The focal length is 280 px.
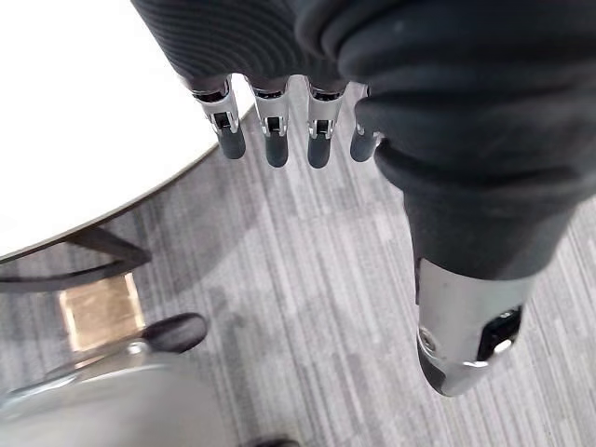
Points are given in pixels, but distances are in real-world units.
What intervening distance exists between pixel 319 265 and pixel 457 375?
1.865 ft

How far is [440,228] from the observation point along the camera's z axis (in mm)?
70

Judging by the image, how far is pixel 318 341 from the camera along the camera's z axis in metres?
0.639

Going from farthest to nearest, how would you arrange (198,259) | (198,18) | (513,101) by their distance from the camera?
(198,259), (198,18), (513,101)

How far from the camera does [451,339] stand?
9.1 cm

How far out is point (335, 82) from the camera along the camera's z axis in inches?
4.74

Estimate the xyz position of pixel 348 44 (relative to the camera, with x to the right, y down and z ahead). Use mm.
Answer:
(9, -40, 60)

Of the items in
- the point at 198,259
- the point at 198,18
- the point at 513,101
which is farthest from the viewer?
the point at 198,259

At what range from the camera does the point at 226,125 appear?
0.155 meters

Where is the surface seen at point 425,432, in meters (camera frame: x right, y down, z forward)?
(0.270, 0.456, 0.639)

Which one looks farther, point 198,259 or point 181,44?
point 198,259

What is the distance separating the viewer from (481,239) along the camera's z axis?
7.1cm

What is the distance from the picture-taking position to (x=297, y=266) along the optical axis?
662 millimetres

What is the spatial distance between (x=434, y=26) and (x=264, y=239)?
0.619 metres

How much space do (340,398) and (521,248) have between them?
66.5cm

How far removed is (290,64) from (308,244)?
0.588 m

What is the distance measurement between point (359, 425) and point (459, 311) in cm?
67.6

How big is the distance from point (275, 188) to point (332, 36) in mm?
631

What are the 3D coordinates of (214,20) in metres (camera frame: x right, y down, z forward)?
(-0.025, -0.057, 0.076)

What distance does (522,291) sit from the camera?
9.1cm

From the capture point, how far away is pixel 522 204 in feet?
0.202

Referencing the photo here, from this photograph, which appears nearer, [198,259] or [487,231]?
[487,231]

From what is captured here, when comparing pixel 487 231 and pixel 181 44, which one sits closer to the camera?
pixel 487 231
